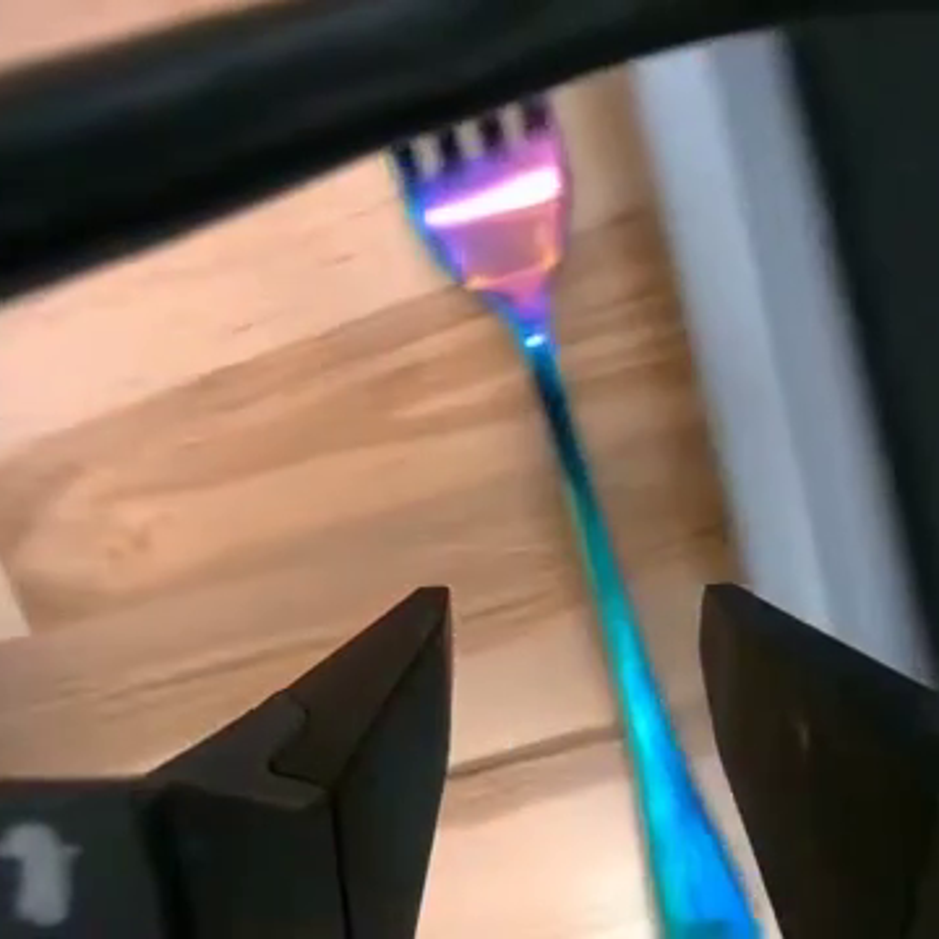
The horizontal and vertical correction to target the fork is 0.014 metres left and 0.055 metres up.
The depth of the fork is 0.124 metres.
